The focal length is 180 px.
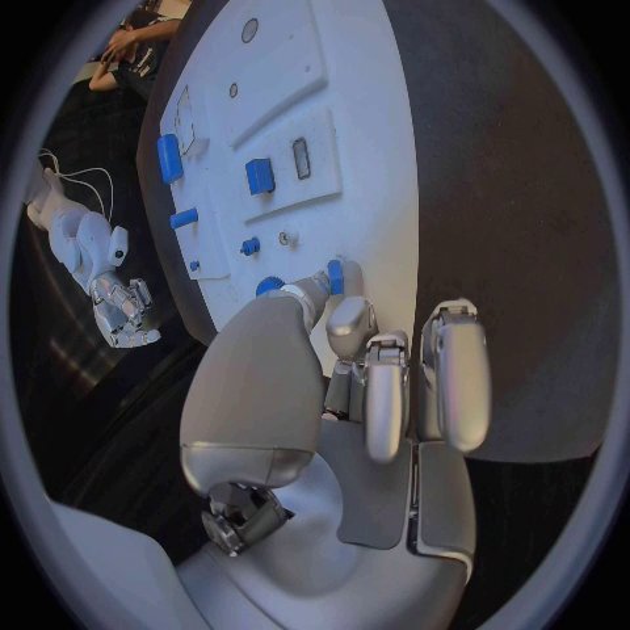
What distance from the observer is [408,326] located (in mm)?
136

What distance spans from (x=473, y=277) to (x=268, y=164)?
0.171 meters

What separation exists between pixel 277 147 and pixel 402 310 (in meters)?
0.145

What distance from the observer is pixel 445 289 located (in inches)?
4.33

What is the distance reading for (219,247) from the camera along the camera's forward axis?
219 mm

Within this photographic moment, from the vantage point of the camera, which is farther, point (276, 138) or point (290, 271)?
point (290, 271)

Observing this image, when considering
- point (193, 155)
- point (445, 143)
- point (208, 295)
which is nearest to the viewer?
point (445, 143)

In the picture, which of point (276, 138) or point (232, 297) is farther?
point (232, 297)

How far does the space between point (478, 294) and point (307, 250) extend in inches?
5.60

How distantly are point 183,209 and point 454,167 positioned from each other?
1.212ft

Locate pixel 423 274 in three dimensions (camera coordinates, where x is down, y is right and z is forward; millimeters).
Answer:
(-24, 76, 115)

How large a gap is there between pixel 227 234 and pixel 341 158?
166 millimetres

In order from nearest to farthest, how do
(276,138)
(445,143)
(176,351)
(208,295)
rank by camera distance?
(445,143) < (276,138) < (208,295) < (176,351)

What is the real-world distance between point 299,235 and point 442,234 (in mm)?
115

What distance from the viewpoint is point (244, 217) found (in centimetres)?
17.0

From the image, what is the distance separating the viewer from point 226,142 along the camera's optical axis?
0.471 feet

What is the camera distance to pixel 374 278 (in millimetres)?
136

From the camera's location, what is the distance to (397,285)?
12.8cm

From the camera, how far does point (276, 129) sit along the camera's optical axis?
11.7 cm

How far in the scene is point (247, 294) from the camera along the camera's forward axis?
23.6 cm

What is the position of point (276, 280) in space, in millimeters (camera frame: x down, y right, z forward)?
(-31, -45, 189)

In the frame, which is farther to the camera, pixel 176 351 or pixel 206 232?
pixel 176 351

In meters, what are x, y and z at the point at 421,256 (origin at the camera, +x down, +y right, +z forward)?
(-0.033, 0.073, 0.111)
